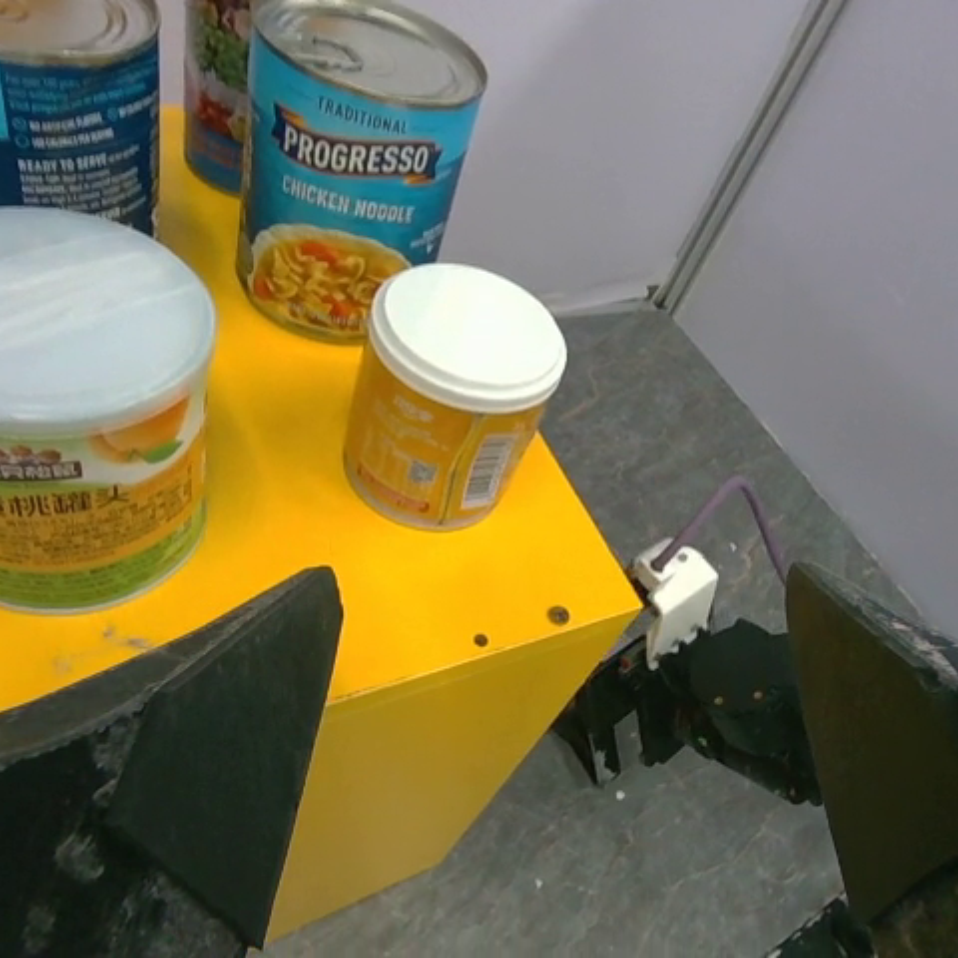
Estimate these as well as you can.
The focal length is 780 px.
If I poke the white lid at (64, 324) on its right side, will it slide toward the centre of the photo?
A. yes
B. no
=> B. no
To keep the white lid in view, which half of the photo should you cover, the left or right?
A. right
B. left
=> A. right
